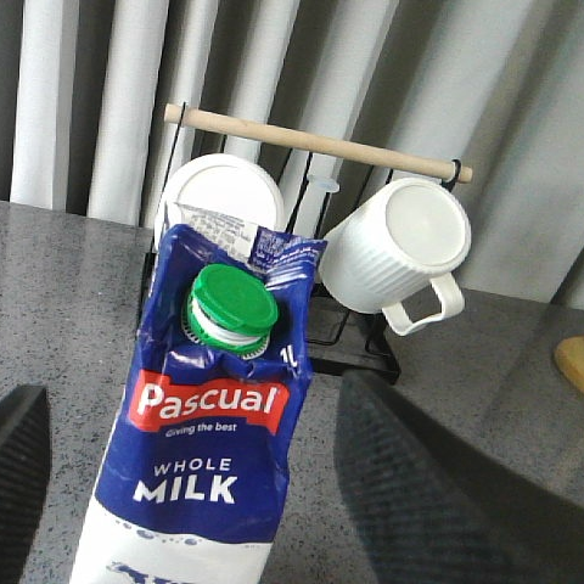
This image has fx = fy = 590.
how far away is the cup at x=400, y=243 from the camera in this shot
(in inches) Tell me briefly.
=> That's 16.4 inches.
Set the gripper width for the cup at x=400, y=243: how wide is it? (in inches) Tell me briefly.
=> 4.4 inches wide.
